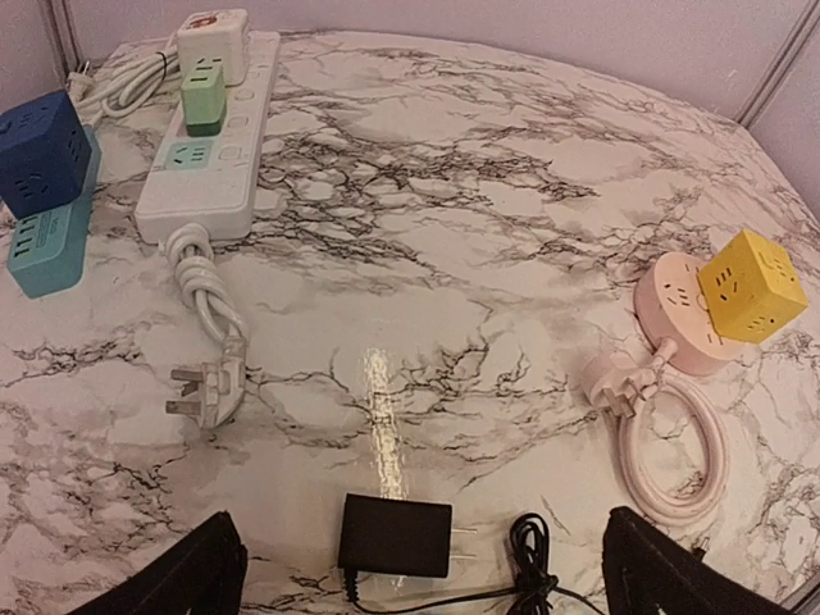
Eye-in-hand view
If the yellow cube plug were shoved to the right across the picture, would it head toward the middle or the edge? The edge.
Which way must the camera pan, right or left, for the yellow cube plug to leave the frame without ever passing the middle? Left.
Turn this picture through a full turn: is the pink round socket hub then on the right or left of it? Right.
